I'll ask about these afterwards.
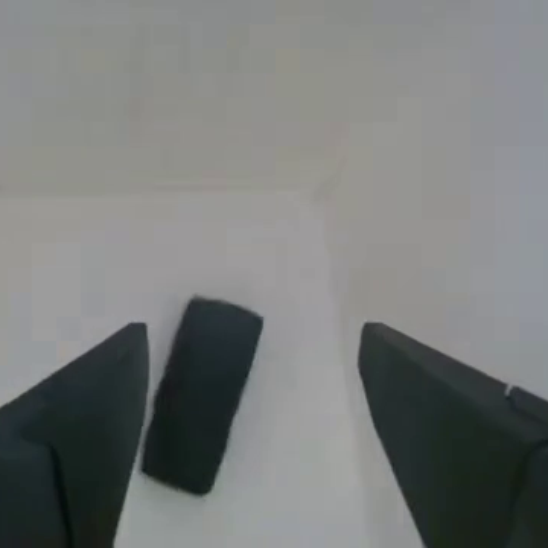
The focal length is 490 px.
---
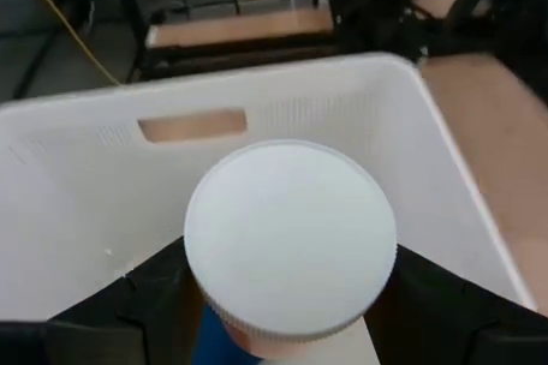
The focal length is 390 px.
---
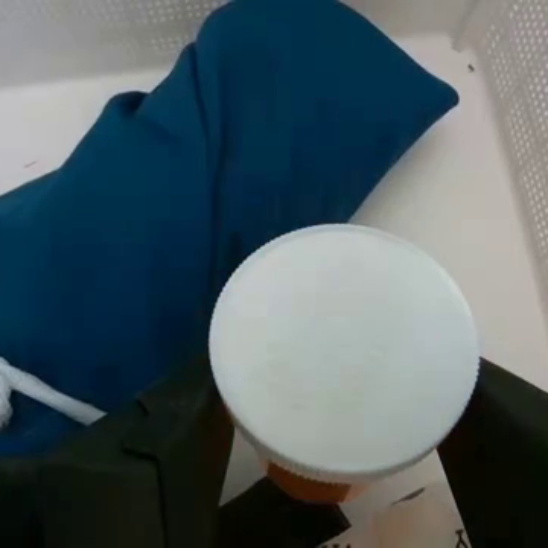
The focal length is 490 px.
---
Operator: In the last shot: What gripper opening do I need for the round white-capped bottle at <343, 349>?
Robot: 4.4 cm
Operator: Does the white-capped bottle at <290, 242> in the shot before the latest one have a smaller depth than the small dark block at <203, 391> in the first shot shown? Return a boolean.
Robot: true
